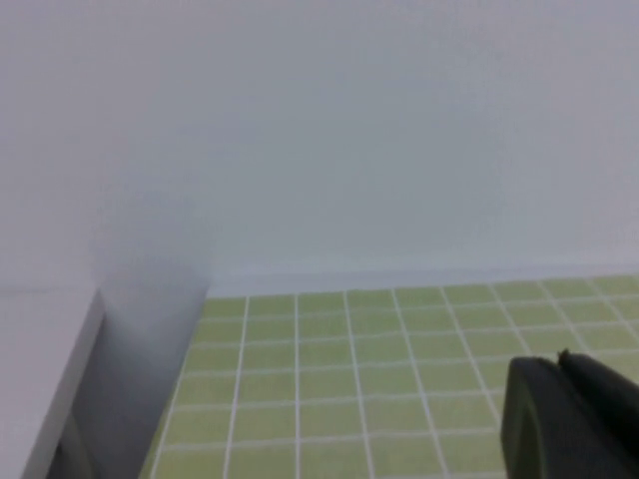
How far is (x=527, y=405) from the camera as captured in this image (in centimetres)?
9.5

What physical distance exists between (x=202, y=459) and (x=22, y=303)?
12.30 inches

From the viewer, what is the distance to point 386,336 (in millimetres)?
568

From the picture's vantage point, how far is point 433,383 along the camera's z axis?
50.6 centimetres

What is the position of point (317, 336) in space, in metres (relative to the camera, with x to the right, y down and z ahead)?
(0.001, 0.085, 0.571)

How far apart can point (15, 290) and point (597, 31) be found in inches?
24.54

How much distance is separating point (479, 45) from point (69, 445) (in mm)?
603

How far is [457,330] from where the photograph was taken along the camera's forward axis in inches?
22.55

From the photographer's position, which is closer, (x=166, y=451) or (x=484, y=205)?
(x=166, y=451)

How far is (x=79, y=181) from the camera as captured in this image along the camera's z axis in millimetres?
589

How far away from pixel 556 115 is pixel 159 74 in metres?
0.369

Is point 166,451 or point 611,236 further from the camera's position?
point 611,236

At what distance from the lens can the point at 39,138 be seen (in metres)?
0.568

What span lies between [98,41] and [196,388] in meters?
0.312

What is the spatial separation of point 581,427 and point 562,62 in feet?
1.760

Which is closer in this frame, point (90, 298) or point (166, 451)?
point (166, 451)

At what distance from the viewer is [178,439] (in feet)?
1.504

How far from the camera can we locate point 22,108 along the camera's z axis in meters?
0.554

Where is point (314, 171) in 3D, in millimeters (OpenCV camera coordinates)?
(-2, -75, 589)

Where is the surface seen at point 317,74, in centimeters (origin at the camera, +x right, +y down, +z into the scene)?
(0.1, -15.7, 54.6)

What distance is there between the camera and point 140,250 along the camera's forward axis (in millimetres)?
626
